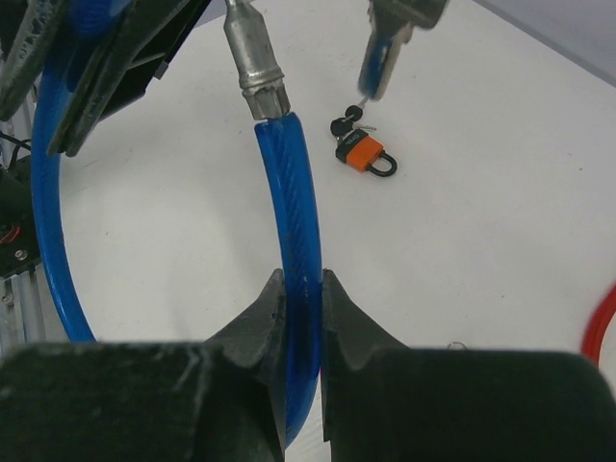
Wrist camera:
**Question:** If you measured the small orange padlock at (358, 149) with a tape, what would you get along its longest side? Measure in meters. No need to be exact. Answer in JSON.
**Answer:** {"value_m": 0.07}

